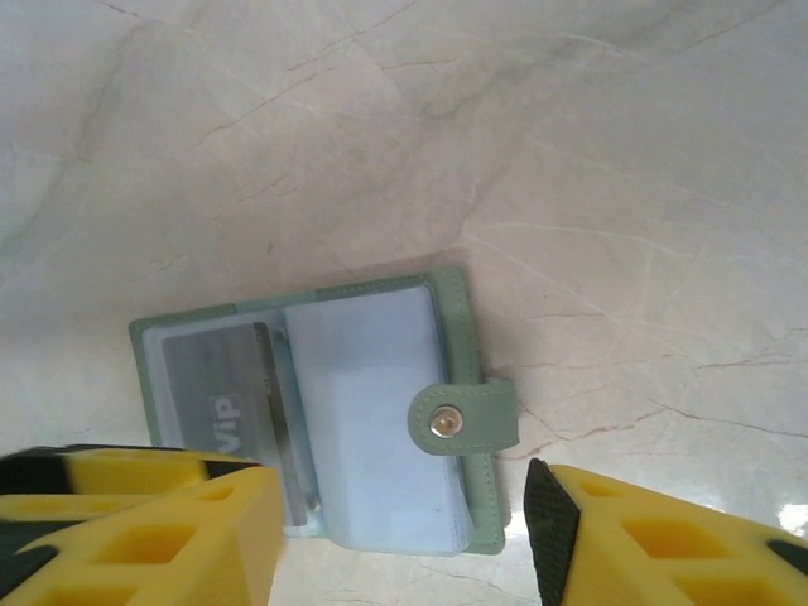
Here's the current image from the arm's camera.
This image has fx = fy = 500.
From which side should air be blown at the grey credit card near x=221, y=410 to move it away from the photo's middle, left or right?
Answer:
Right
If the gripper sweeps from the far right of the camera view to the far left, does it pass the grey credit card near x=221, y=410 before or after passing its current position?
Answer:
After
